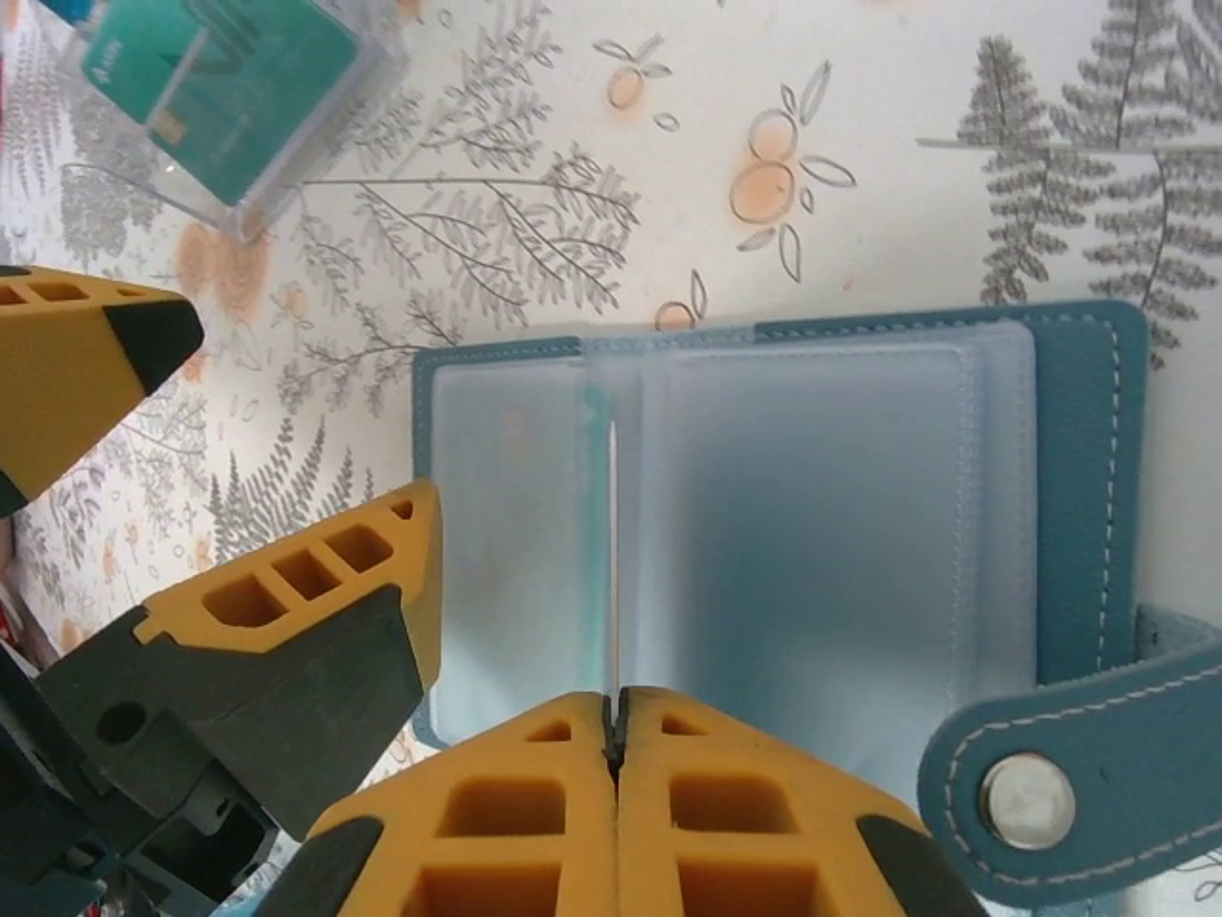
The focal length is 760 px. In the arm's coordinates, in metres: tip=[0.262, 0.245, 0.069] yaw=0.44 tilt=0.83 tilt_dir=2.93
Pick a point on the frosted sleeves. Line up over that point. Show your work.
Frosted sleeves: pixel (821, 516)
Spot straight below the gripper: (799, 655)
Error right in the image ≈ 0.003 m
Error up in the image ≈ 0.024 m
Image right, in the arm's axes = (cos(yaw), sin(yaw)) = (cos(0.44), sin(0.44)) = (0.905, 0.426)
Image up, in the arm's axes = (-sin(yaw), cos(yaw)) = (-0.426, 0.905)
Move = error right * image right + error up * image up = 0.003 * (0.905, 0.426) + 0.024 * (-0.426, 0.905) = (-0.008, 0.023) m
New position = tip + move = (0.262, 0.245) + (-0.008, 0.023) = (0.254, 0.268) m
Length of the move = sqrt((-0.008)^2 + 0.023^2) = 0.024 m
Already lined up (within 0.02 m)? 0.024 >= 0.02, so no
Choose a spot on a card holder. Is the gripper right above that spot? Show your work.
Card holder: pixel (1070, 478)
Spot straight below the gripper: (799, 655)
Error right in the image ≈ 0.040 m
Error up in the image ≈ 0.031 m
Image right, in the arm's axes = (cos(yaw), sin(yaw)) = (cos(0.44), sin(0.44)) = (0.905, 0.426)
Image up, in the arm's axes = (-sin(yaw), cos(yaw)) = (-0.426, 0.905)
Move = error right * image right + error up * image up = 0.040 * (0.905, 0.426) + 0.031 * (-0.426, 0.905) = (0.023, 0.045) m
New position = tip + move = (0.262, 0.245) + (0.023, 0.045) = (0.285, 0.290) m
Length of the move = sqrt(0.023^2 + 0.045^2) = 0.051 m
Lined up (within 0.02 m)? 0.051 >= 0.02, so no
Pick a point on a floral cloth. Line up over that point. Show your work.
Floral cloth: pixel (1146, 172)
Spot straight below the gripper: (799, 655)
Error right in the image ≈ 0.049 m
Error up in the image ≈ 0.072 m
Image right, in the arm's axes = (cos(yaw), sin(yaw)) = (cos(0.44), sin(0.44)) = (0.905, 0.426)
Image up, in the arm's axes = (-sin(yaw), cos(yaw)) = (-0.426, 0.905)
Move = error right * image right + error up * image up = 0.049 * (0.905, 0.426) + 0.072 * (-0.426, 0.905) = (0.014, 0.086) m
New position = tip + move = (0.262, 0.245) + (0.014, 0.086) = (0.276, 0.331) m
Length of the move = sqrt(0.014^2 + 0.086^2) = 0.087 m
Already lined up (within 0.02 m)? 0.087 >= 0.02, so no
